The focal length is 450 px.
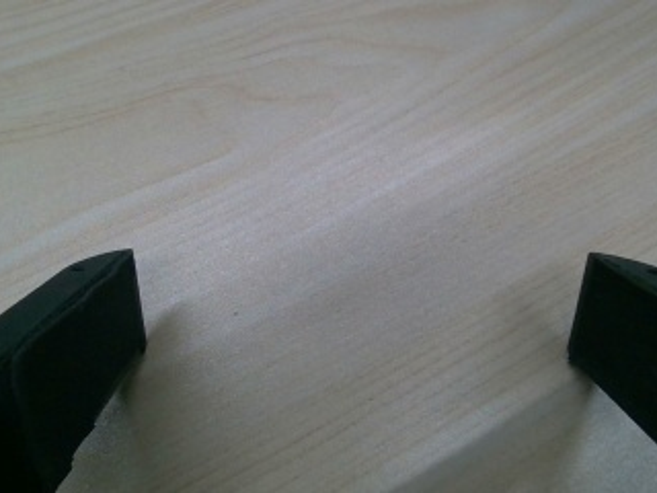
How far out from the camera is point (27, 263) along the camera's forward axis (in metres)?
0.106

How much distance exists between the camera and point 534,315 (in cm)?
10.4

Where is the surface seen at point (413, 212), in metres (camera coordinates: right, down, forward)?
(0.022, -0.009, 0.114)

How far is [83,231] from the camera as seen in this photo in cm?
11.0

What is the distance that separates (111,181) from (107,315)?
0.053 meters

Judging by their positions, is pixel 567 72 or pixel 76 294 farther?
pixel 567 72

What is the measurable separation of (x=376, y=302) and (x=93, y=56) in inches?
4.55

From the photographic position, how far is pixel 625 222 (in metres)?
0.115

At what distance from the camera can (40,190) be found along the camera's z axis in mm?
114

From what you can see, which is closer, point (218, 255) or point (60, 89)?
point (218, 255)

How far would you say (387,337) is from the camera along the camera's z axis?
0.329ft

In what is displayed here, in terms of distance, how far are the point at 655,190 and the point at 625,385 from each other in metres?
0.068

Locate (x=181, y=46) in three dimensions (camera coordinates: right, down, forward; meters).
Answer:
(-0.046, -0.063, 0.138)

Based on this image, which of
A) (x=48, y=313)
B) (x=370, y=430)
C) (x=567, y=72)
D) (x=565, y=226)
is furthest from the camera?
(x=567, y=72)

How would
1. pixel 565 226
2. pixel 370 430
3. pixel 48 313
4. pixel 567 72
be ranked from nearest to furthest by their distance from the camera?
1. pixel 48 313
2. pixel 370 430
3. pixel 565 226
4. pixel 567 72

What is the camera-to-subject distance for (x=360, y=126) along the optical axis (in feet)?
0.413

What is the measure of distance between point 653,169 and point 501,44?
58 millimetres

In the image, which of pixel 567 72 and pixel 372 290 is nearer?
pixel 372 290

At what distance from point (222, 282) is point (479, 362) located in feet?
0.200

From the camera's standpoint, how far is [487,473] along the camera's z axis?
8.9 cm

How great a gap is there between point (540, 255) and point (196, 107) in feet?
0.332

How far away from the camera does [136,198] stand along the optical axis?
0.374 ft

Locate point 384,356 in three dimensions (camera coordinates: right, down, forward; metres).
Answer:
(0.012, 0.024, 0.098)
